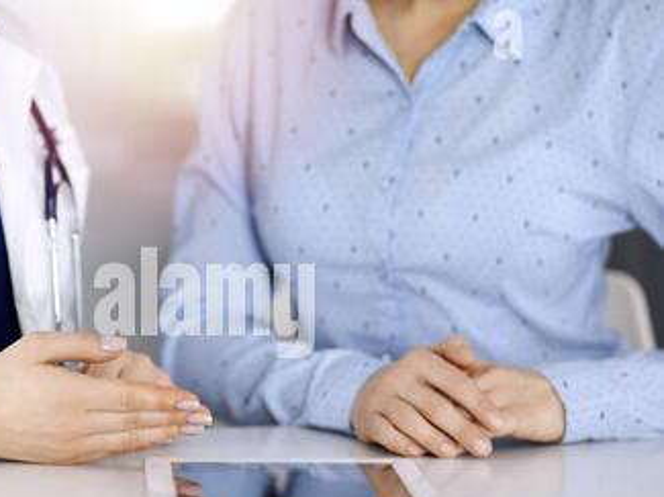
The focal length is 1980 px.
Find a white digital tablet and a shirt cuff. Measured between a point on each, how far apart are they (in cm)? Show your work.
White digital tablet: at (291, 495), depth ≈ 130.1 cm
Shirt cuff: at (585, 401), depth ≈ 158.0 cm
Difference across the image ≈ 25.2 cm
Depth difference = 158.0 - 130.1 = 27.9 cm
Straight-line distance = sqrt(difference across the image^2 + depth difference^2) = sqrt(25.2^2 + 27.9^2) = 37.6 cm
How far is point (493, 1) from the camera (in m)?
1.710
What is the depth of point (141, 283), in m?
2.085
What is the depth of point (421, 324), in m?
1.761
